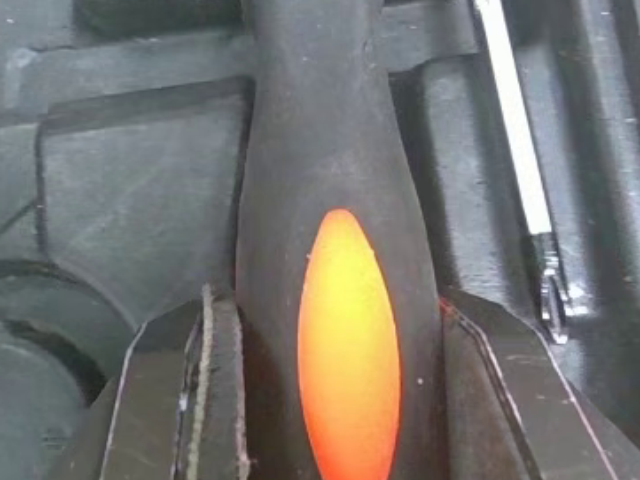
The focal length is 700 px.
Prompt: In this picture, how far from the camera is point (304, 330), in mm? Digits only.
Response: 81

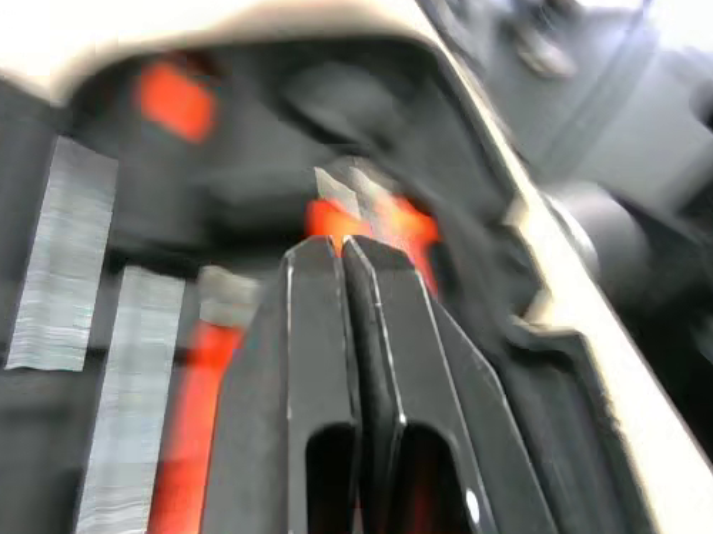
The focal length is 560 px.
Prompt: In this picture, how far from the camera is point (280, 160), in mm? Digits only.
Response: 187

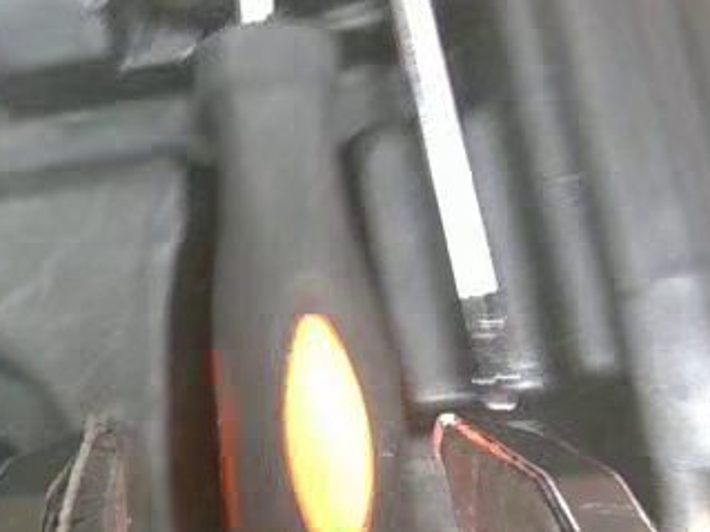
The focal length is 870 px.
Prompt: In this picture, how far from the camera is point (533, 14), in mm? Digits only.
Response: 133

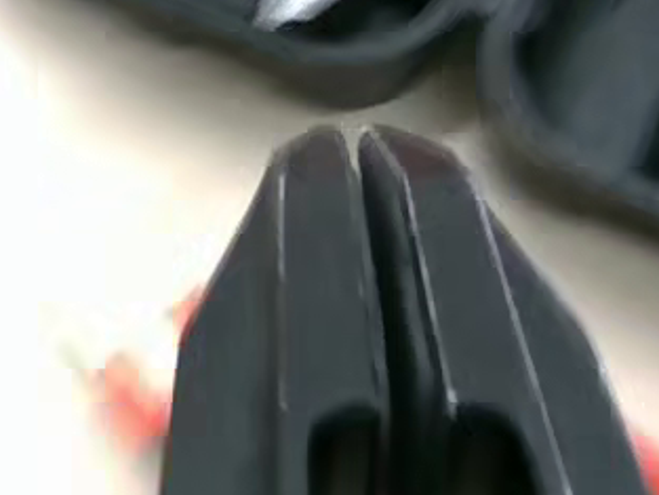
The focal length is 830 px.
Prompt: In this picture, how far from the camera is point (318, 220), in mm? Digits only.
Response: 69

